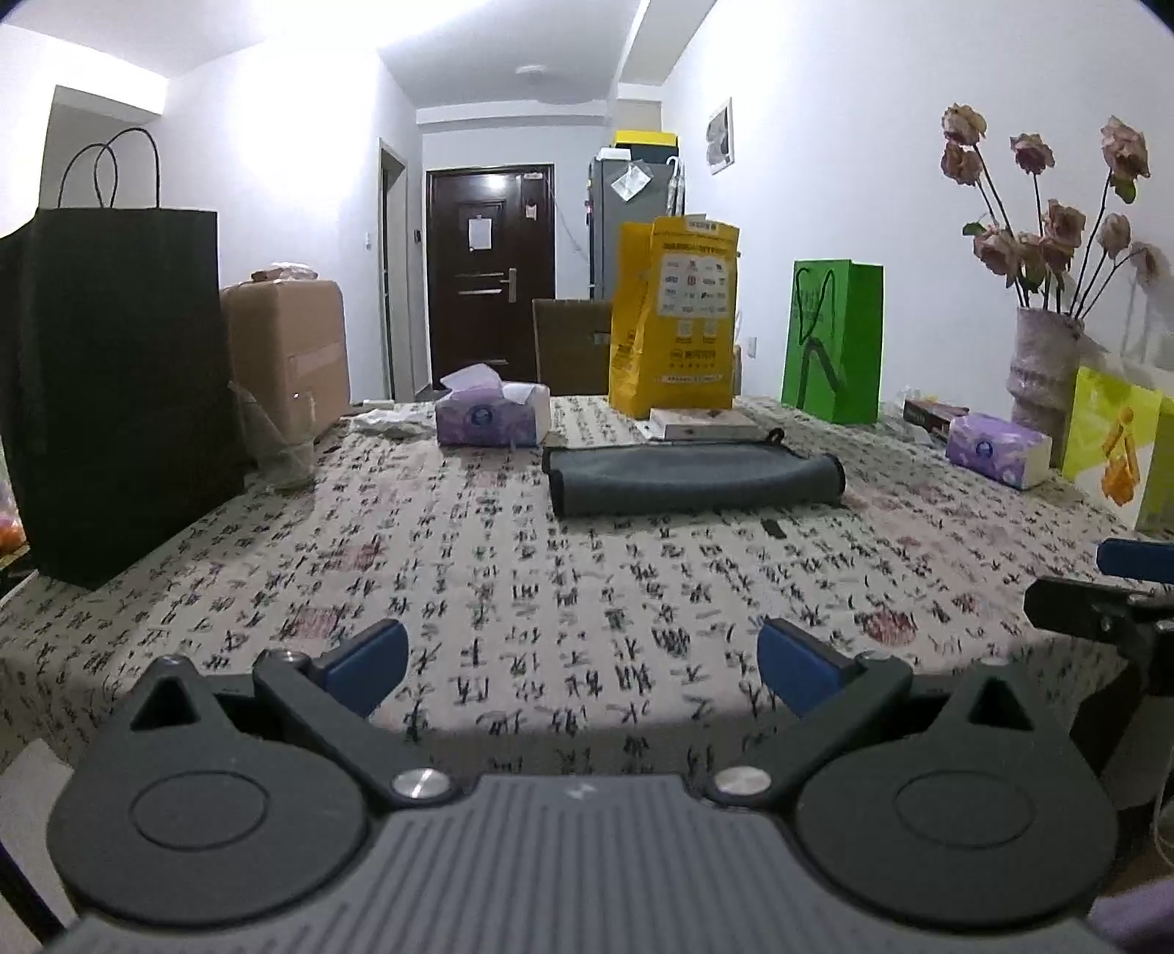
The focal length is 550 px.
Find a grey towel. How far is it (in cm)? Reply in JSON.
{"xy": [650, 478], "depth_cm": 49.1}
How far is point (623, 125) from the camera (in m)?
3.40
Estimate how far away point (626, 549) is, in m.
0.43
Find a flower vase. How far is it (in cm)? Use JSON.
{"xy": [1045, 359], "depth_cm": 58.4}
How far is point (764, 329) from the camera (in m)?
2.09
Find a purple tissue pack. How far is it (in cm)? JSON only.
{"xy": [1004, 452], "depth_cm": 54.6}
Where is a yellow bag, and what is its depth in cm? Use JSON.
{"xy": [674, 299], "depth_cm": 75.3}
